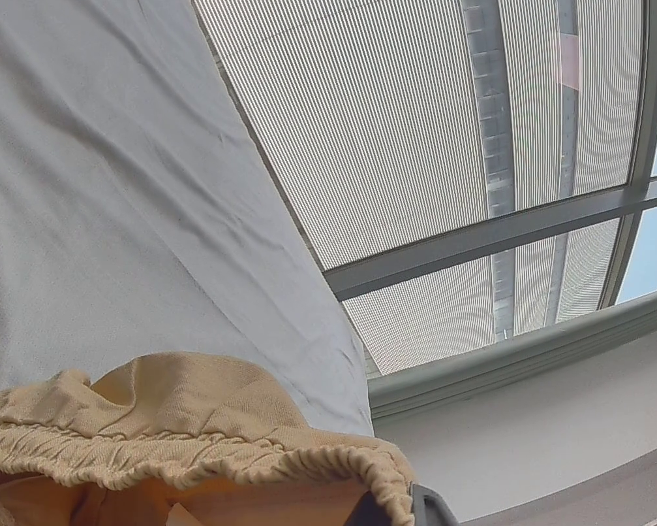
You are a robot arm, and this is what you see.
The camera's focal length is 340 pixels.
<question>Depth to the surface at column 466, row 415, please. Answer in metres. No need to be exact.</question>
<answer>1.89 m</answer>
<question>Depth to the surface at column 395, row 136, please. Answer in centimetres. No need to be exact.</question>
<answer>125 cm</answer>
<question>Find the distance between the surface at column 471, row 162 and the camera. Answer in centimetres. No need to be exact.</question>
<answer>131 cm</answer>
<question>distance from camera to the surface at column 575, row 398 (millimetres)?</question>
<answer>1667 mm</answer>
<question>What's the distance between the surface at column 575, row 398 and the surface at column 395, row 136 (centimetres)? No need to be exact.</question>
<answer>191 cm</answer>
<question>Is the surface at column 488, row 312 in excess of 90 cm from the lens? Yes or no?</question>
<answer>yes</answer>
